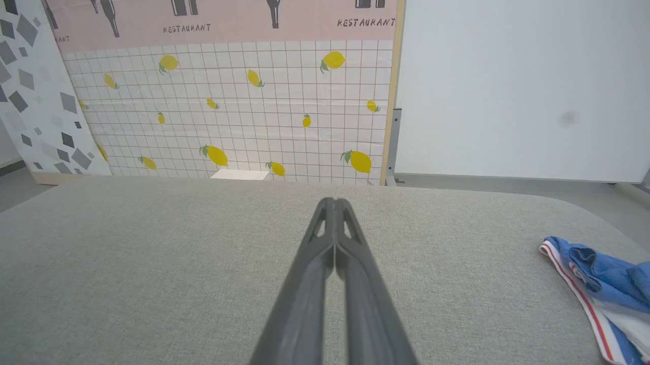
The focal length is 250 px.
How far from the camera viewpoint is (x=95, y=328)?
0.21m

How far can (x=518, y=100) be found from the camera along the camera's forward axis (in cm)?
85.9

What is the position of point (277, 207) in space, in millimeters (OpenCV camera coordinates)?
(-70, 39, 378)

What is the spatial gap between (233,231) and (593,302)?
399 mm

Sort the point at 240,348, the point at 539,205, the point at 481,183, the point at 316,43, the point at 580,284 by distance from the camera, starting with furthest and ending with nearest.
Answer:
1. the point at 481,183
2. the point at 316,43
3. the point at 539,205
4. the point at 580,284
5. the point at 240,348

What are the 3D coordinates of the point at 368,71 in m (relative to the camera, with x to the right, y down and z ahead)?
(0.133, -0.330, 0.736)

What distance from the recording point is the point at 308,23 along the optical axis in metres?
0.70

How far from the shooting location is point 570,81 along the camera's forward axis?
2.643 ft

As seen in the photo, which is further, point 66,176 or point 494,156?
point 66,176

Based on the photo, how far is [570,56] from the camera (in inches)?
30.36

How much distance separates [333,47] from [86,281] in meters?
0.74

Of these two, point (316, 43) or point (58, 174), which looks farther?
point (58, 174)

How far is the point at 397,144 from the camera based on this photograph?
1.00m

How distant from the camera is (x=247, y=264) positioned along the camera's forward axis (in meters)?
0.27

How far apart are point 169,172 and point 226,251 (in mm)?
907

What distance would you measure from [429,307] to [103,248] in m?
0.38

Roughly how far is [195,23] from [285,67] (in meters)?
0.30

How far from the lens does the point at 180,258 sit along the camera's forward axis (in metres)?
0.28

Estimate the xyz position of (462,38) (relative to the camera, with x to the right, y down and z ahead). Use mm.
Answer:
(456, -472, 802)

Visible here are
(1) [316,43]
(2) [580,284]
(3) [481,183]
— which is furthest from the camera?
(3) [481,183]

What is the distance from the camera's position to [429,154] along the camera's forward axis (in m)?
1.00

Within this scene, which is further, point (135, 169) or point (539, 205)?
point (135, 169)

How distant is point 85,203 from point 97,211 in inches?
2.17
